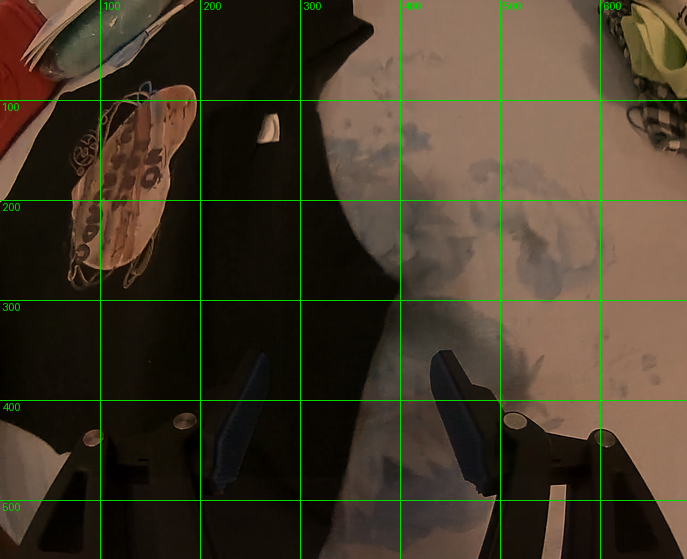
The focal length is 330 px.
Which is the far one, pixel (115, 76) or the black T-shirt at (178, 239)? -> Comparing how far pixel (115, 76) and the black T-shirt at (178, 239) are from the camera, the farther is pixel (115, 76).
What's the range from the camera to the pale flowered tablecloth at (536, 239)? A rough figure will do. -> From the viewpoint of this photo, the pale flowered tablecloth at (536, 239) is 143 millimeters away.
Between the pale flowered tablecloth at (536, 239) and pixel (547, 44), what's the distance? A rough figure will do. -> As the crow flies, the pale flowered tablecloth at (536, 239) to pixel (547, 44) is 182 millimeters.
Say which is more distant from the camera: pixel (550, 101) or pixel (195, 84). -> Comparing pixel (550, 101) with pixel (195, 84), the object at greater depth is pixel (195, 84).
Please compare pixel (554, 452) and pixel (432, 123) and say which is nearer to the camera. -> In the comparison between pixel (554, 452) and pixel (432, 123), the closer to the camera is pixel (554, 452).
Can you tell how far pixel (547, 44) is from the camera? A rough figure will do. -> The distance between the camera and pixel (547, 44) comes out to 175 millimeters.
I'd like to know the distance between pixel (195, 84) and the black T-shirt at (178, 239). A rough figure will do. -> Measured point to point, pixel (195, 84) and the black T-shirt at (178, 239) are 130 millimeters apart.
